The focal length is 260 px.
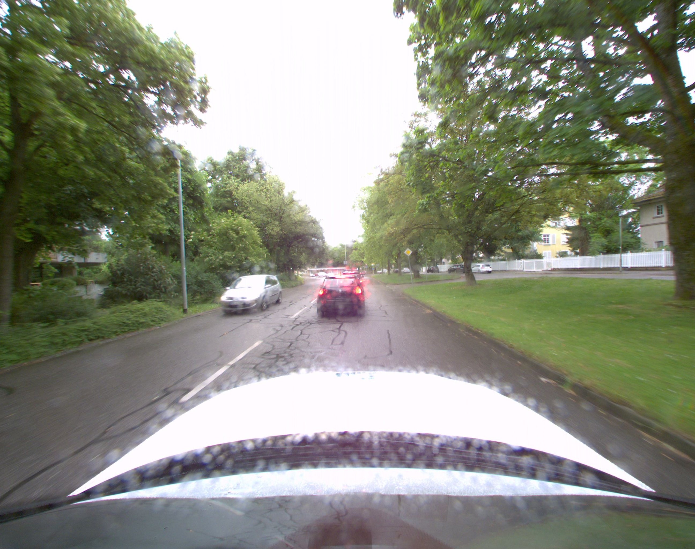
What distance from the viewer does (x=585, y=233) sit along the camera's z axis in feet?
92.4

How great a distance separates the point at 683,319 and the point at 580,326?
191 centimetres

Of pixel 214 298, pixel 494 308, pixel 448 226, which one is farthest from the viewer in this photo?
pixel 448 226

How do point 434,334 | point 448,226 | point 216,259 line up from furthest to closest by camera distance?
point 448,226 → point 216,259 → point 434,334

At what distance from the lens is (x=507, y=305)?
9.10 m

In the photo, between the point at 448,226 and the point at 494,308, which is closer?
the point at 494,308

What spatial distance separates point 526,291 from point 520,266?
29322 millimetres

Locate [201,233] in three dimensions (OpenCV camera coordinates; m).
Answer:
(-9.84, -2.56, 16.97)

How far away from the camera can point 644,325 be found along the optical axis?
5300 mm

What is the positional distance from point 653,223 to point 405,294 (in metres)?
30.7

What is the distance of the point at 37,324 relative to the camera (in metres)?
6.16

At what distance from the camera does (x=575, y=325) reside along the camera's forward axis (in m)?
5.84

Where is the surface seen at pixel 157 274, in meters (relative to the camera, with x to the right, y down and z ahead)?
(-8.30, 0.06, 11.08)

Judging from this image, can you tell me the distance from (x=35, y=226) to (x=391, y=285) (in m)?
23.4

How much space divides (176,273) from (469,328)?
1505 centimetres

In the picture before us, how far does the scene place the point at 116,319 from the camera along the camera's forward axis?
7.89 metres

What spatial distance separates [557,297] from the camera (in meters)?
9.81

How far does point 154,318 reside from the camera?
922 cm

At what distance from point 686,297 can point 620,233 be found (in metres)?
25.8

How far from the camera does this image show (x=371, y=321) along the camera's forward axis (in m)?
8.23

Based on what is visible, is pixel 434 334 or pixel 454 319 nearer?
pixel 434 334

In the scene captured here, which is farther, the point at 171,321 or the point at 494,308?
the point at 171,321

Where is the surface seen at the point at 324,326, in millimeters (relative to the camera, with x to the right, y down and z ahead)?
(-821, 1550, 7600)
